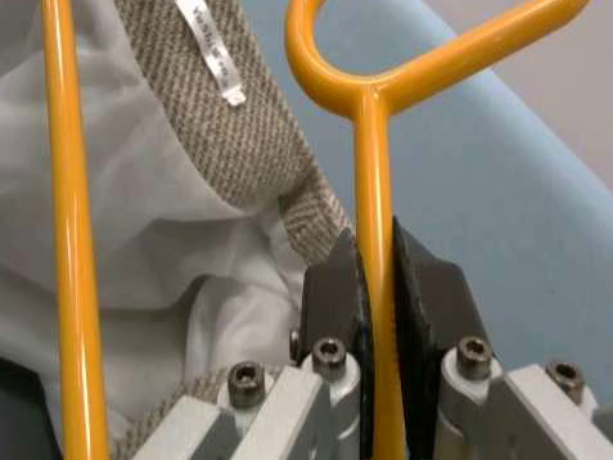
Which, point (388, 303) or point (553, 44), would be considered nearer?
point (388, 303)

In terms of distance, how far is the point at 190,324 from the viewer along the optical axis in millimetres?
304

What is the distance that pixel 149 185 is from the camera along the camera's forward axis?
263 millimetres

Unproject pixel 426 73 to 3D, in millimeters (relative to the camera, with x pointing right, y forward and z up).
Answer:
(38, 133, 37)

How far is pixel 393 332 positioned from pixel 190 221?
20.0cm

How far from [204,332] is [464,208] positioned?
0.39 metres

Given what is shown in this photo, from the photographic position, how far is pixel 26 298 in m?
0.29

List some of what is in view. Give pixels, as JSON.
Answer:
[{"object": "orange hanger", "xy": [372, 183]}]

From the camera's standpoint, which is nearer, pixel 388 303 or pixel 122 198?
pixel 388 303

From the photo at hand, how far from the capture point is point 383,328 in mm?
113

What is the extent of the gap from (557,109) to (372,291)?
63.9 cm

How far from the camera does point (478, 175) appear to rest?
0.55 meters

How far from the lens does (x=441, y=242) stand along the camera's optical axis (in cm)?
56.7

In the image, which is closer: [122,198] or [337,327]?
[337,327]

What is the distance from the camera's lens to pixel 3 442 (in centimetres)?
26.6

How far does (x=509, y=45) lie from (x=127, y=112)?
206mm

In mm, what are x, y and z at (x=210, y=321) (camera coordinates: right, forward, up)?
(-68, 301, -49)

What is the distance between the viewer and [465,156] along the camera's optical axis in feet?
1.84
